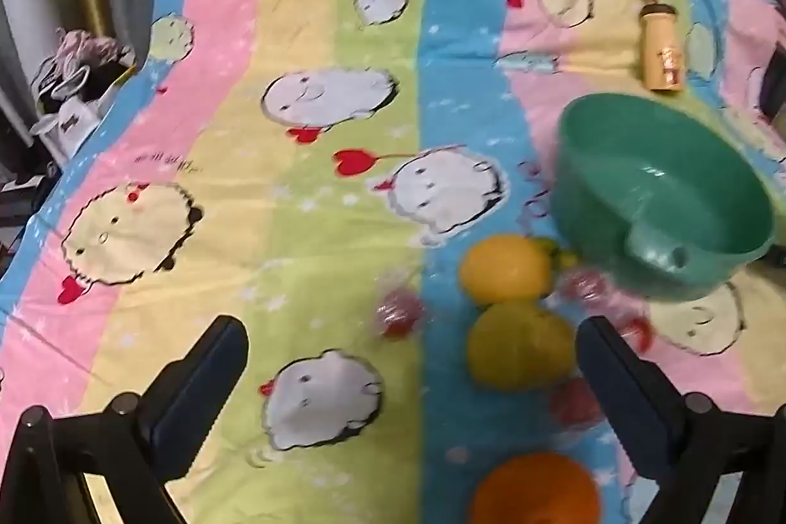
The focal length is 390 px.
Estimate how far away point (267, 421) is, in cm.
19.0
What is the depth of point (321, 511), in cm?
15.7
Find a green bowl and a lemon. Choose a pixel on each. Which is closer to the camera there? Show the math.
Green bowl: pixel (655, 200), depth ≈ 33.5 cm
Lemon: pixel (505, 267), depth ≈ 23.5 cm
Depths: 23.5 < 33.5
Closer: lemon
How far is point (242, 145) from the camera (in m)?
0.38
